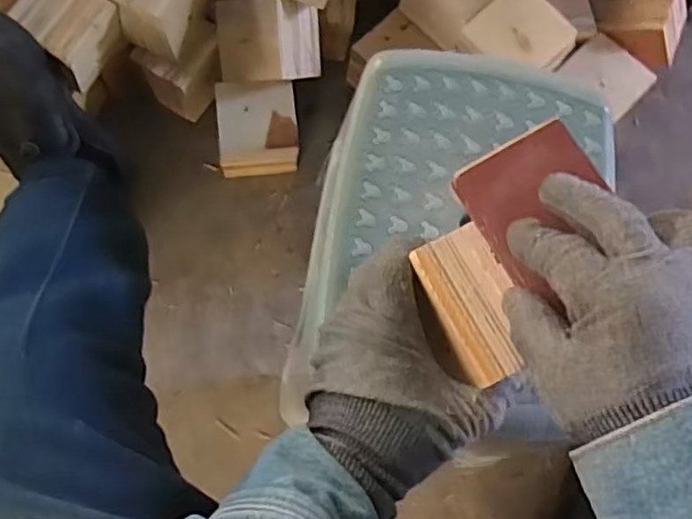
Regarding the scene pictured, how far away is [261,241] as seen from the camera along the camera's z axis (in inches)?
32.31

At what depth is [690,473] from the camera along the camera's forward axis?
0.930ft

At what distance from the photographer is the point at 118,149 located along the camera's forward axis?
80.1cm

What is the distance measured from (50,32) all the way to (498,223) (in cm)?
53.1

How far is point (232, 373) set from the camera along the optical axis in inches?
30.45

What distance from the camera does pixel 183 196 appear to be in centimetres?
83.5

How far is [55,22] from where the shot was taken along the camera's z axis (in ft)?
2.196

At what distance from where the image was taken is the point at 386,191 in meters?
0.522

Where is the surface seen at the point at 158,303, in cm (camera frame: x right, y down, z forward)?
(-22.8, 5.3, 78.4)

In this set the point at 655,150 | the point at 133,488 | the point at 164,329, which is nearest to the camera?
the point at 133,488

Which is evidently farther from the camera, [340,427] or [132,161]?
[132,161]

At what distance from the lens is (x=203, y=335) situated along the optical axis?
78.0cm

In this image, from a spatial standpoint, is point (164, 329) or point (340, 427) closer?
point (340, 427)

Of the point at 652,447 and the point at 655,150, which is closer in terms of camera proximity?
the point at 652,447

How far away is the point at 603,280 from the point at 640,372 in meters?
0.044

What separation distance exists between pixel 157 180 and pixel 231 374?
268 mm

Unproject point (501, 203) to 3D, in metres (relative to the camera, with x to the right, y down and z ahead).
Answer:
(0.092, -0.033, 0.391)

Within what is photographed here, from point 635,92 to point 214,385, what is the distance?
61.7cm

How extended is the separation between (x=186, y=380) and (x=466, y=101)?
0.457 meters

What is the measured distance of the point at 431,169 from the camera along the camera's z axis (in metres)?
0.529

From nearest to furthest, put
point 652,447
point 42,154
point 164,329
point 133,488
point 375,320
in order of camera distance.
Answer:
point 652,447, point 133,488, point 375,320, point 42,154, point 164,329

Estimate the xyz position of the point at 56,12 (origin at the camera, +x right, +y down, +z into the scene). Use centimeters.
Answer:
(-30.9, -26.3, 67.2)

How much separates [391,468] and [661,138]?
2.300 feet
